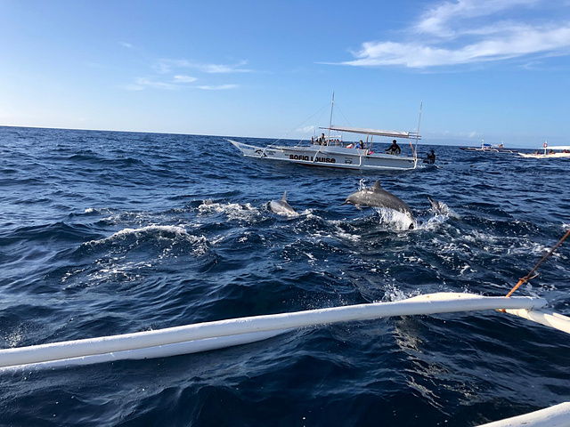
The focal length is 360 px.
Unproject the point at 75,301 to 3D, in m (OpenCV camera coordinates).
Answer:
(-4.06, 1.70, 6.88)

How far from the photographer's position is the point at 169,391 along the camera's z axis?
4.25 m

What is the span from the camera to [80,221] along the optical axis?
41.0 ft

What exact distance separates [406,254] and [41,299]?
853cm

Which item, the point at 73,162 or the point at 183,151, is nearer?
the point at 73,162

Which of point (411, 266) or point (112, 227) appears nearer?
point (411, 266)

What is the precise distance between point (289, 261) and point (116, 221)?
6988 mm

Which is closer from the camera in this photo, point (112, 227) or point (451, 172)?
point (112, 227)

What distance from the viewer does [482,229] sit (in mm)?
12523

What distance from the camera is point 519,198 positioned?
62.6 ft

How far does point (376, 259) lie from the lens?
9438 mm

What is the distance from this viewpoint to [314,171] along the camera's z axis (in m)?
33.4

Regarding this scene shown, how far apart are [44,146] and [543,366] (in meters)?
51.4

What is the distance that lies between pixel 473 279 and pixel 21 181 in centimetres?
2281

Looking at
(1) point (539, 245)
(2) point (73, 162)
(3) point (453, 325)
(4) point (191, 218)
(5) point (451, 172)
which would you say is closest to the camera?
(3) point (453, 325)

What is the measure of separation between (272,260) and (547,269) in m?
6.91

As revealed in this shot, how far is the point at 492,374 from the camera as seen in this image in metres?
4.75

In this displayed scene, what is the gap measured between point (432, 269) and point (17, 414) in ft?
26.6

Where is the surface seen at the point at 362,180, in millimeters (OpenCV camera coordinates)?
(6236, -2673, 28469)

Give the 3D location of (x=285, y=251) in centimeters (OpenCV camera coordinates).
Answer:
(1, 106, 1000)

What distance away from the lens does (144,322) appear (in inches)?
241

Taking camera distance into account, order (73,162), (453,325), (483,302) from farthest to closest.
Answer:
(73,162) → (453,325) → (483,302)

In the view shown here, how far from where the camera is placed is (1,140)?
47844mm
